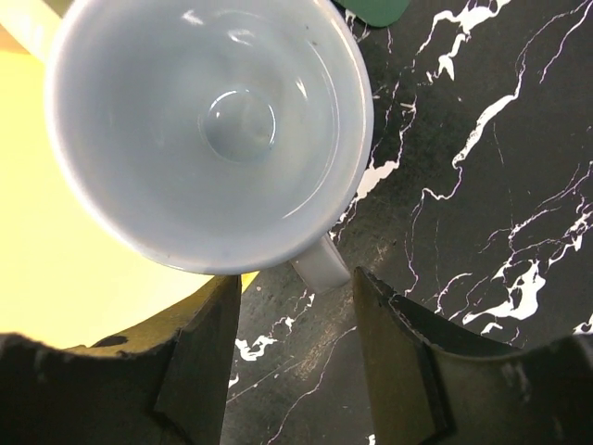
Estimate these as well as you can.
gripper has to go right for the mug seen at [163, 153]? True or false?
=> false
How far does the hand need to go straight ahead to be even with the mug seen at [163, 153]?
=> 1.2 cm in the pointing direction.
